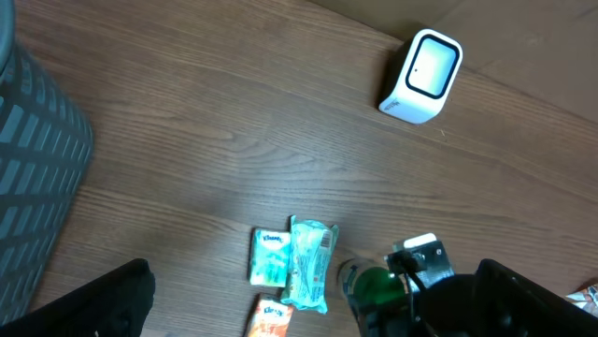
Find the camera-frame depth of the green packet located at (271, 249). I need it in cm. It's about 41.8 centimetres away.
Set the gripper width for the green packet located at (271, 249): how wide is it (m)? roughly 0.051 metres
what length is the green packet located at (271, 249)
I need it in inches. Somewhere around 3.0 inches.
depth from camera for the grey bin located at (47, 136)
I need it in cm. Maybe 26.4 centimetres.
